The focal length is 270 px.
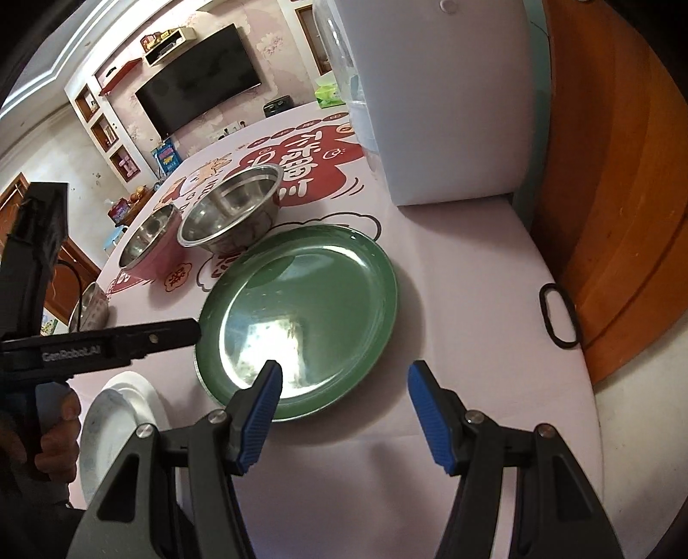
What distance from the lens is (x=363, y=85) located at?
13.7 centimetres

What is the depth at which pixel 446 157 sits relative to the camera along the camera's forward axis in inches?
7.04

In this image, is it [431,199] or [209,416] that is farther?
[431,199]

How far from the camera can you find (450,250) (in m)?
0.205

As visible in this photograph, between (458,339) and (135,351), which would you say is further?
(458,339)

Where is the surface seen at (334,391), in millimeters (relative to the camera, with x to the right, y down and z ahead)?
(-6, 57, 151)

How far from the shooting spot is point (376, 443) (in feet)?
0.460

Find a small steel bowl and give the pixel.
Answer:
(89, 307)

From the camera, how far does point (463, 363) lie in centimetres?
15.2

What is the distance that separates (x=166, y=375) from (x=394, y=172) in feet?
0.950

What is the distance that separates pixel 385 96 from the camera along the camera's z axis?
5.59 inches

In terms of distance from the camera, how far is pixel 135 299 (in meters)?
0.322

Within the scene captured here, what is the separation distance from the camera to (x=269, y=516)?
123 millimetres

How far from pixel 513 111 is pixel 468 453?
8.74 inches

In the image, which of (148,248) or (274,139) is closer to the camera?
(148,248)

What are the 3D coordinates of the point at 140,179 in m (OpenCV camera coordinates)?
(-2.123, -1.213, 1.913)

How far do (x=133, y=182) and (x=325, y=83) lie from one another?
2.650 metres

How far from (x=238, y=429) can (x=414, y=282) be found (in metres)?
0.163
